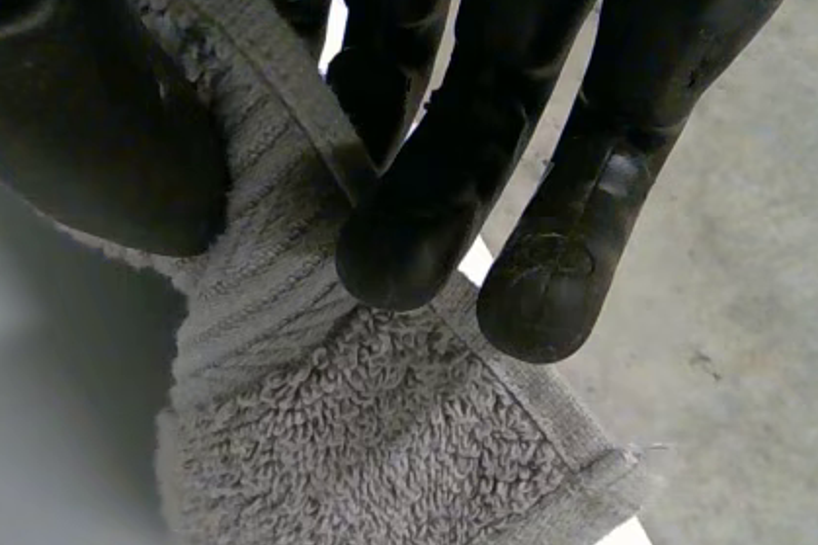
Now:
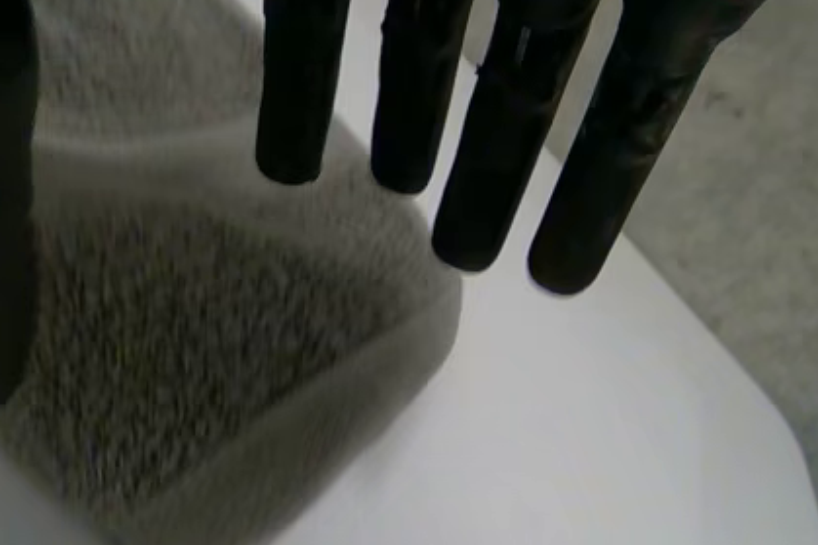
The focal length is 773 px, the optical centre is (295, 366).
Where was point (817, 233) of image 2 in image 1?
[764, 496]
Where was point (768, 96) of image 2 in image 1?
[745, 370]
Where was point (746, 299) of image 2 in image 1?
[694, 534]
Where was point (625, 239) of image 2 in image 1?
hidden
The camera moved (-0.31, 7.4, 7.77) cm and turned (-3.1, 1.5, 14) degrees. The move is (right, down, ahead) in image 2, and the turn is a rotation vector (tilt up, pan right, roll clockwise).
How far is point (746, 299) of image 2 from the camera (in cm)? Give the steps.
In image 1: (694, 534)
Lens distortion: small
Corrected for the turn = (694, 534) rotated by (3.1, -1.5, -14) degrees = (689, 393)
Parallax in y = 393 − 299 = 94 px
Pixels from centre = 393 − 366 = 27 px
Depth = (focal length × move down − pixels from centre × move ahead) / parallax = (773 × 7.4 − 27 × 7.77) / 94 = (5720.2 − 209.79) / 94 = 5510.41 / 94 = 58.6 cm
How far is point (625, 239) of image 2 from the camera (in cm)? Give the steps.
In image 1: hidden, so can't triangulate
Depth by eye ≈ 59.3 cm
